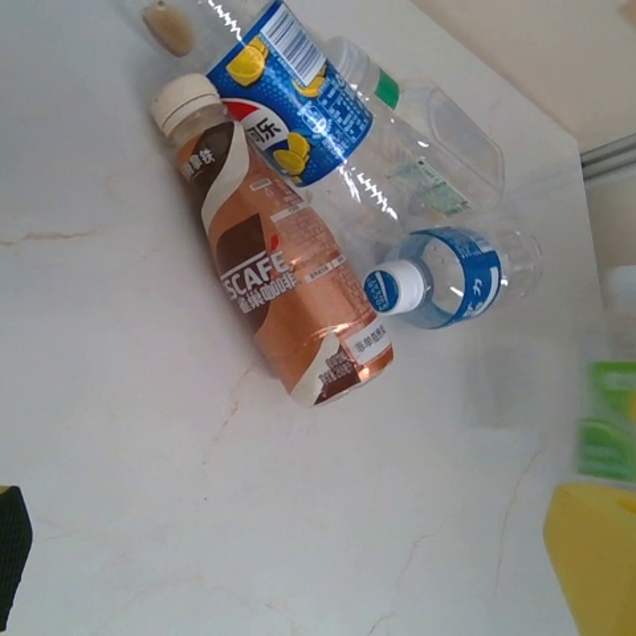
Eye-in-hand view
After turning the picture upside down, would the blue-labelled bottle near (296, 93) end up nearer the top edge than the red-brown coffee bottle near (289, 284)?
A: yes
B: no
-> B
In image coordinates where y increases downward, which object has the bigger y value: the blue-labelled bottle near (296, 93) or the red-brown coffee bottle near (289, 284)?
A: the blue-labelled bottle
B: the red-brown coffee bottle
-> B
